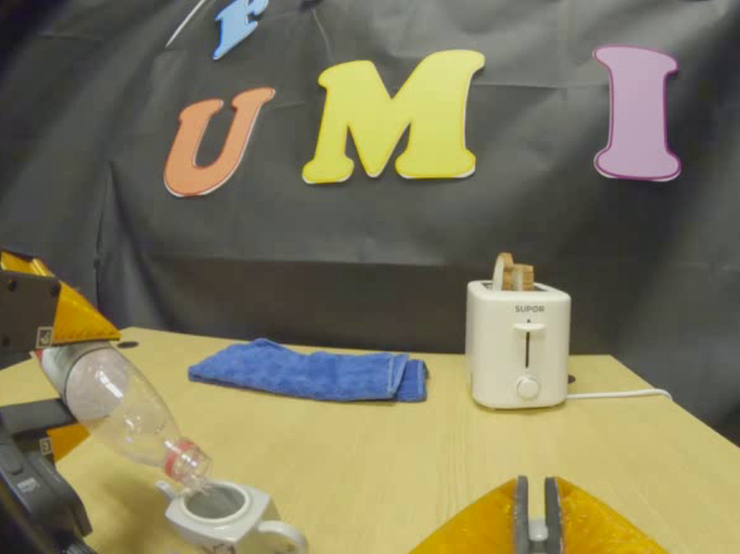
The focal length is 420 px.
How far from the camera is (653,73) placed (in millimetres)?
496

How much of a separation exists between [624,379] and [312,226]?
2.009 feet

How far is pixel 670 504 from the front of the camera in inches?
8.03

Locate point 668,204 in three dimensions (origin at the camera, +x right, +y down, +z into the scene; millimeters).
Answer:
(455, -150, 529)

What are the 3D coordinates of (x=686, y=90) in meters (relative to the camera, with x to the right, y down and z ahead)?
(0.462, -0.380, 0.475)

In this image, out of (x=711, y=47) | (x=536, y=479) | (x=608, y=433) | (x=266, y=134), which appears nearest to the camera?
(x=536, y=479)

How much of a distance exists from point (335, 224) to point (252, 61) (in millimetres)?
537

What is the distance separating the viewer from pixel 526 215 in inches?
24.92

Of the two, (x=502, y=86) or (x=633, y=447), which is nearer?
(x=633, y=447)

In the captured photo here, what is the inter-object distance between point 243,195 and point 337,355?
0.43m

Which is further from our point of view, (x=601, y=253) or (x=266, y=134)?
(x=266, y=134)

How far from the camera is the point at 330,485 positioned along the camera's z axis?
12.06 inches

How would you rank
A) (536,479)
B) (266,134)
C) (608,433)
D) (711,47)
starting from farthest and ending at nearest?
1. (266,134)
2. (711,47)
3. (608,433)
4. (536,479)

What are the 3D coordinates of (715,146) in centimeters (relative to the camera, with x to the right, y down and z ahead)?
(51.1, -26.8, 46.7)

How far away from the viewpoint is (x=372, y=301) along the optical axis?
74.3 centimetres

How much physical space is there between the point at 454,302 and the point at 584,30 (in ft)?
2.01

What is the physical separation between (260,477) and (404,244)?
0.49 metres

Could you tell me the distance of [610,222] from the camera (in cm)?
58.1

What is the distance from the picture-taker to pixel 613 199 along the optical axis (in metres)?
0.57

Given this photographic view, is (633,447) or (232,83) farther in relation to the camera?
(232,83)

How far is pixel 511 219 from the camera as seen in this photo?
0.64m

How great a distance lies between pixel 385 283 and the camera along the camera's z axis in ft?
2.39

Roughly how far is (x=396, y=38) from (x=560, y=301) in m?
0.65
